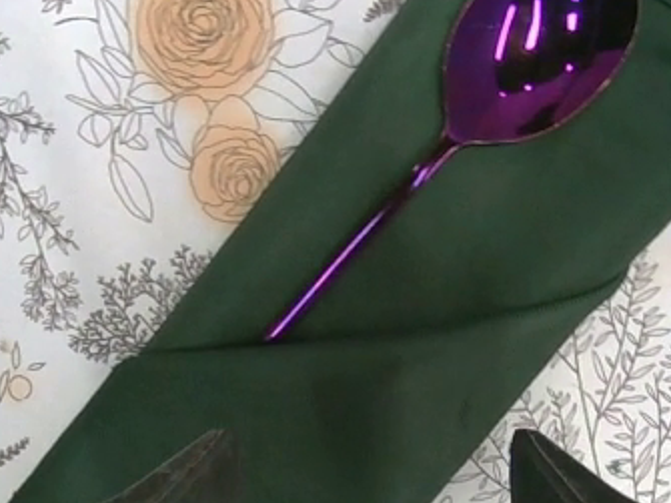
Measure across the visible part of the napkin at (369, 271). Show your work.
Real size ≈ 8.4 cm
Edge pixels: (268, 189), (519, 392)
Size in the image = sqrt((519 - 268)^2 + (392 - 189)^2) = 323 px
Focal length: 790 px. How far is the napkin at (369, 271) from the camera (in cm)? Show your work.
Depth = focal length * real size / size in the image = 790 * 8.4 / 323 = 20.5 cm
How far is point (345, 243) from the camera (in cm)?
20.4
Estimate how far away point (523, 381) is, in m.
0.199
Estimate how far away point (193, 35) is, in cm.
21.5
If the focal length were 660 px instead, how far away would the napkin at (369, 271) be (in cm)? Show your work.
Depth = focal length * real size / size in the image = 660 * 8.4 / 323 = 17.2 cm
